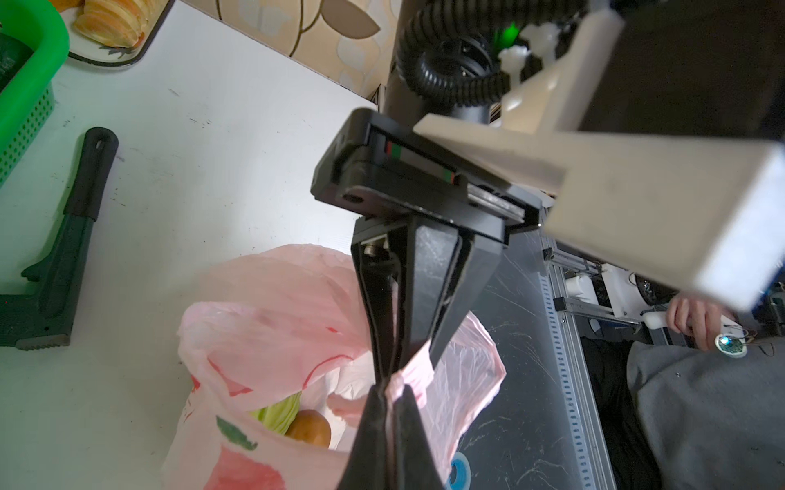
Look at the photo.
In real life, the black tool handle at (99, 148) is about 4.0 inches long.
